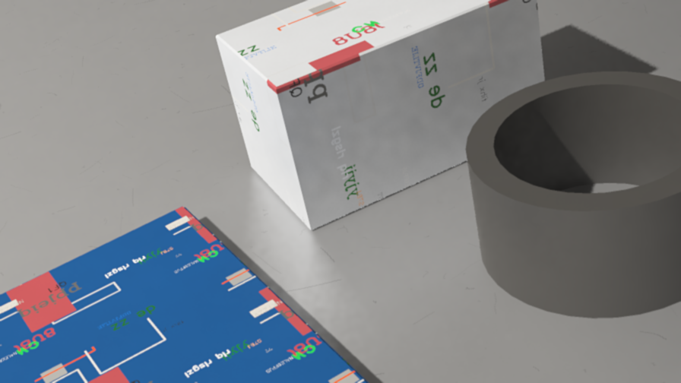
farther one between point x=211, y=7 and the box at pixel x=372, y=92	point x=211, y=7
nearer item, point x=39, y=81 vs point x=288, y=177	point x=288, y=177
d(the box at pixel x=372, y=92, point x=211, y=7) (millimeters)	274
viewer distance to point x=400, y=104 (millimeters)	473
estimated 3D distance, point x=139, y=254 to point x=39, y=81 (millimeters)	233
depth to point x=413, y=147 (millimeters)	486
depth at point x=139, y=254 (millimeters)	472
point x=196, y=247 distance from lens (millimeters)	468
